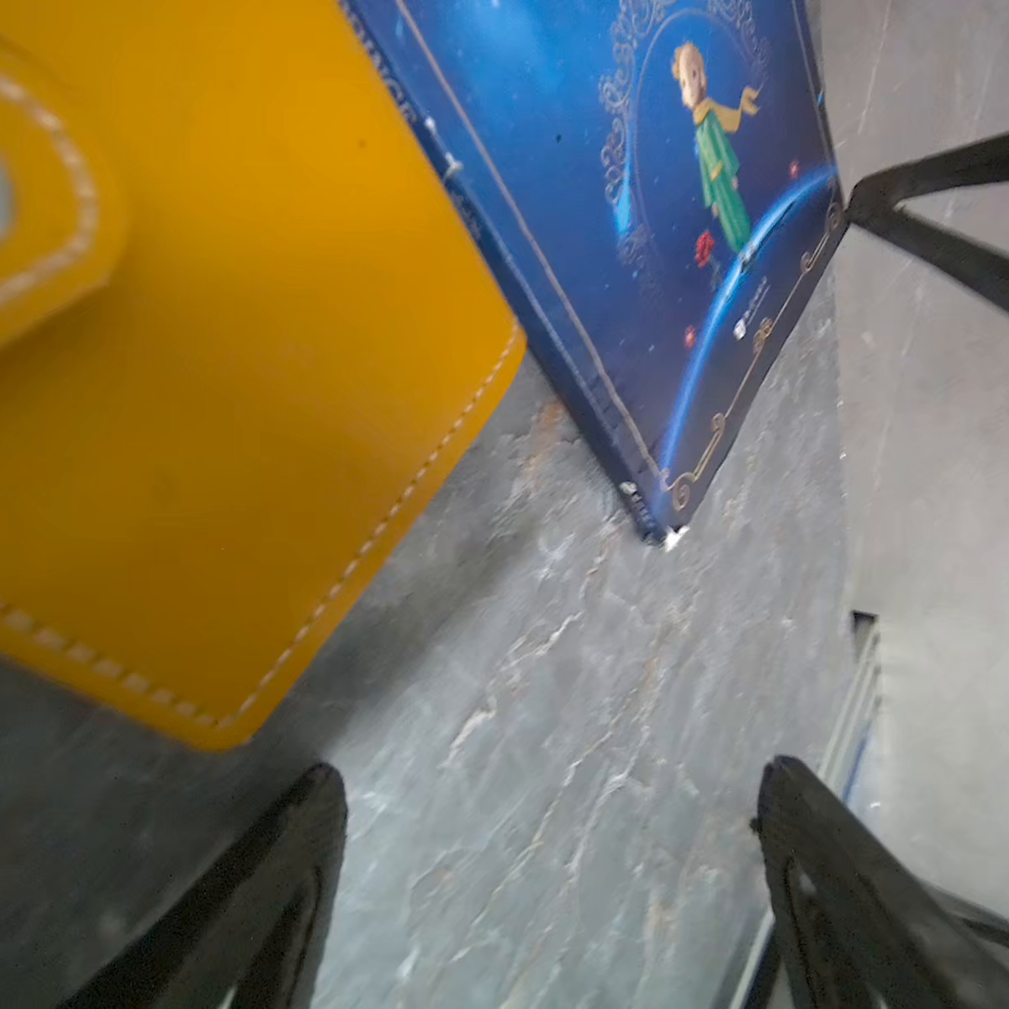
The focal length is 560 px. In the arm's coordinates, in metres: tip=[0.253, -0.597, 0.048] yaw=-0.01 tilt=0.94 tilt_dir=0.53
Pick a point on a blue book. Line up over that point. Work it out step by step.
Blue book: pixel (621, 128)
Going straight down, the gripper lands at: (434, 746)
Offset right in the picture ~ 0.042 m
Offset up in the picture ~ 0.125 m
Picture right, in the arm's axes = (cos(yaw), sin(yaw)) = (cos(-0.01), sin(-0.01)) = (1.000, -0.010)
Picture up, in the arm's axes = (-sin(yaw), cos(yaw)) = (0.010, 1.000)
Move = offset right * picture right + offset up * picture up = 0.042 * (1.000, -0.010) + 0.125 * (0.010, 1.000) = (0.043, 0.125) m
Goal = tip + move = (0.253, -0.597) + (0.043, 0.125) = (0.296, -0.472) m
Length of the move = sqrt(0.043**2 + 0.125**2) = 0.132 m
Lined up already (within 0.02 m)? 0.132 >= 0.02, so no
